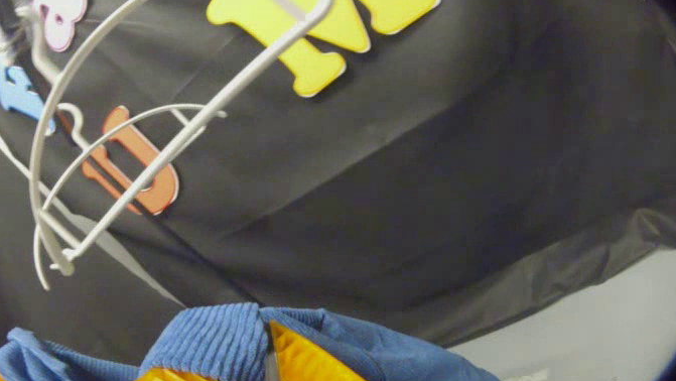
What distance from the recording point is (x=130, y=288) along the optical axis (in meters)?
0.718

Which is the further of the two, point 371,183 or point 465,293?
point 465,293

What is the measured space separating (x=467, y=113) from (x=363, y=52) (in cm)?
23.6

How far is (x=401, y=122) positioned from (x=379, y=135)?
53mm

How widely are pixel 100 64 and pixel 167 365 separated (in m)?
0.756

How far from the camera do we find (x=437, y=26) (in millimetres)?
477

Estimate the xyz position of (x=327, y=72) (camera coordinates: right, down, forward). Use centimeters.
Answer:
(-0.7, -23.6, 54.1)

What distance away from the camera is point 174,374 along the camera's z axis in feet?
0.282

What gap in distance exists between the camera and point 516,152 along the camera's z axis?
2.073 ft

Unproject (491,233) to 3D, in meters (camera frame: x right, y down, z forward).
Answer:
(0.411, 0.118, 0.779)

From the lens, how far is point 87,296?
0.648 m

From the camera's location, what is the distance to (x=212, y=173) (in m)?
0.696

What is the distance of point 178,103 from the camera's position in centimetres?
58.8

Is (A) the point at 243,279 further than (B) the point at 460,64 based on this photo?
Yes

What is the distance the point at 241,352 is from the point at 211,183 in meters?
0.665

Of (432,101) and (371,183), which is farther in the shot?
(371,183)

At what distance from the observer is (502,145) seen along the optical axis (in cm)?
62.3

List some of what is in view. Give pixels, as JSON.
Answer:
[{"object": "hangers", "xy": [160, 130]}]
